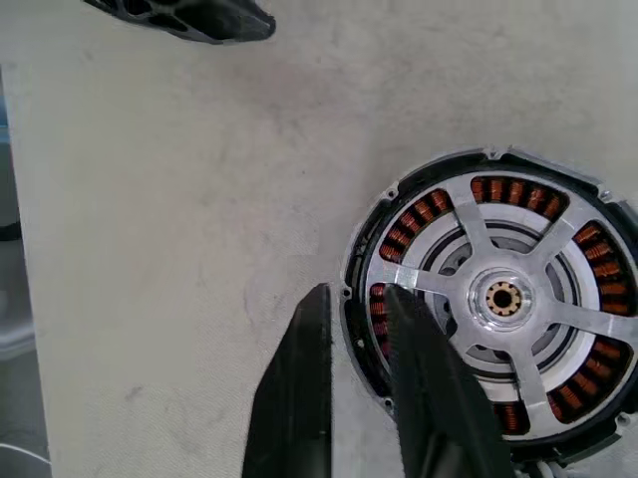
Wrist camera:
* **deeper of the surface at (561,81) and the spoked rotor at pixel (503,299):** the surface at (561,81)
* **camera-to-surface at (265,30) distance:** 12.0 cm
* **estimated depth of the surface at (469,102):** 16.3 cm
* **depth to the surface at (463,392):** 6.4 cm
